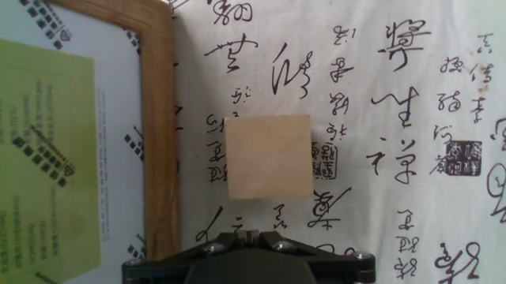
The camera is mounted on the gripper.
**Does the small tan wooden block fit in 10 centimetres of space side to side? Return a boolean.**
True

